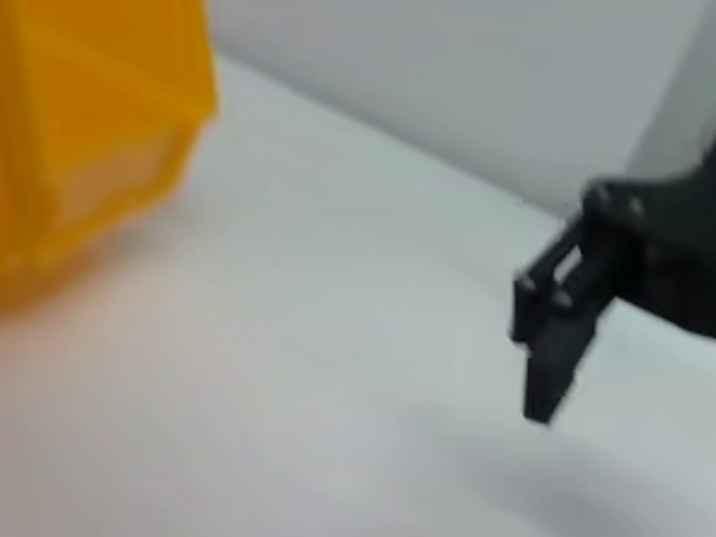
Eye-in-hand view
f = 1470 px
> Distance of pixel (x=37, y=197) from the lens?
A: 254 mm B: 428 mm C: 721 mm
B
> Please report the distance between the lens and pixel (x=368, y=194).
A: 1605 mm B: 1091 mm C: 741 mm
C
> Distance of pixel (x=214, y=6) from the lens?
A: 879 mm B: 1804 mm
A
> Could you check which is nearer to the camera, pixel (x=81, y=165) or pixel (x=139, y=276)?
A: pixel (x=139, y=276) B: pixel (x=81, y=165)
B
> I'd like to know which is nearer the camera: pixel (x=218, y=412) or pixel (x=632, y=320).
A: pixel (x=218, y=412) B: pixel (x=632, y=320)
A
